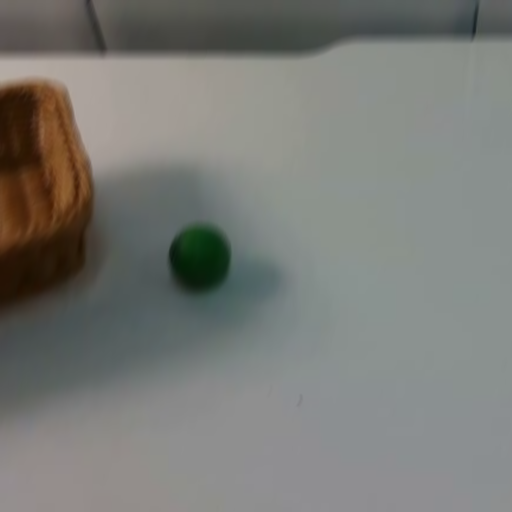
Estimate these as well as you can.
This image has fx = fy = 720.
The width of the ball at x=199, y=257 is 4.3 centimetres.
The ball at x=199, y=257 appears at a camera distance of 50.6 centimetres.
